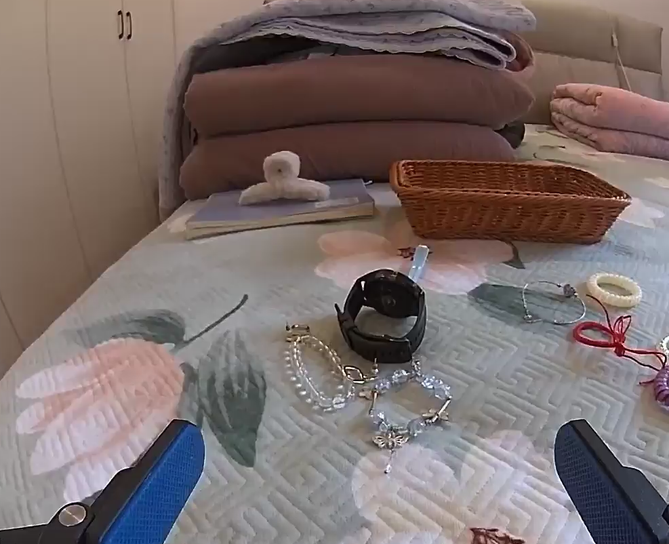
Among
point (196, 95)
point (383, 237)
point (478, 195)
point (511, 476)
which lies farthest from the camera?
point (196, 95)

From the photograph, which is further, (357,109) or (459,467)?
(357,109)

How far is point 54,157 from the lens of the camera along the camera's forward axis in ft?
3.630

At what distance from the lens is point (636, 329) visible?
0.901 feet

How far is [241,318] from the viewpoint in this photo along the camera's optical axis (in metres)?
0.349

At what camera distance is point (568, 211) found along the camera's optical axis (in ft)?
1.345

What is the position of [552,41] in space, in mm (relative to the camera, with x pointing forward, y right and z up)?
(1484, 931, 1063)

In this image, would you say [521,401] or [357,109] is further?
[357,109]

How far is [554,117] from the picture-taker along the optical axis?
146.8cm

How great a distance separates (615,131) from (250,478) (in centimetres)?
144.1

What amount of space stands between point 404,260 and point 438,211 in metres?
0.071

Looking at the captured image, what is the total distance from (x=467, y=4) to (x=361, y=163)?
0.397m

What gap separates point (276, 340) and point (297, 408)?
77mm

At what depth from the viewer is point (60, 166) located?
113.4 cm

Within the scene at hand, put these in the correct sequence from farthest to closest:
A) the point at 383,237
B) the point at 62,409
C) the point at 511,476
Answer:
the point at 383,237 > the point at 62,409 > the point at 511,476

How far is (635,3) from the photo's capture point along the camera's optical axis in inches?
55.98

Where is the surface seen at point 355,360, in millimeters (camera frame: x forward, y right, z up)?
(287, 14, -62)

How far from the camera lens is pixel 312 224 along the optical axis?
1.804ft

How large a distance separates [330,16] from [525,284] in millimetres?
638

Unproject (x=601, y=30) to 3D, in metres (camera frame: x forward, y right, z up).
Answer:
(1.415, 1.188, 1.164)

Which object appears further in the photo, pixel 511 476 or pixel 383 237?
pixel 383 237

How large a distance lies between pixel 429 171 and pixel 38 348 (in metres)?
0.540

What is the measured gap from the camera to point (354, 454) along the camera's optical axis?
8.17 inches
